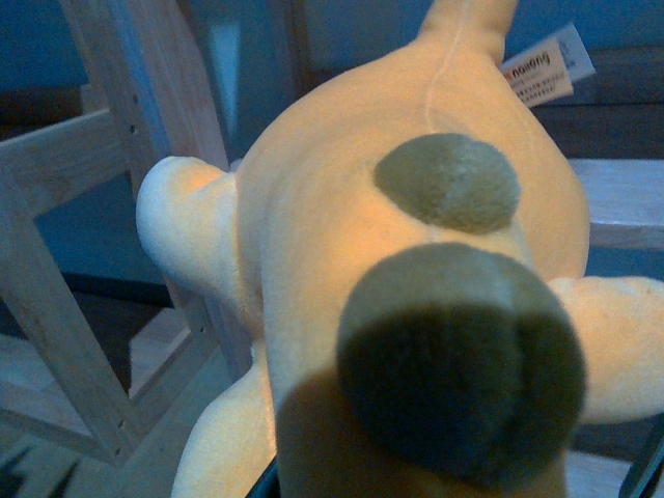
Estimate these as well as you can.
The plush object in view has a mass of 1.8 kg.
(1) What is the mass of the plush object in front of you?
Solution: 1.8 kg
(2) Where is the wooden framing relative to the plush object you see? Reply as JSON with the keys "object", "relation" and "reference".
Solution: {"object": "wooden framing", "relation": "behind", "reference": "plush object"}
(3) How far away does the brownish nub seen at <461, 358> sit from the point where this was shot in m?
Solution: Roughly 0.064 meters.
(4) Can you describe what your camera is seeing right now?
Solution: A pale yellow-orange plush object with rounded limbs and darker greenish-brown patches fills most of the view, with a white printed tag near its top. Behind it are wooden frames or shelves against a blue background.
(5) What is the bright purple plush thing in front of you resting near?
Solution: It's pale yellow-orange, not purple, and it's near wooden framing.
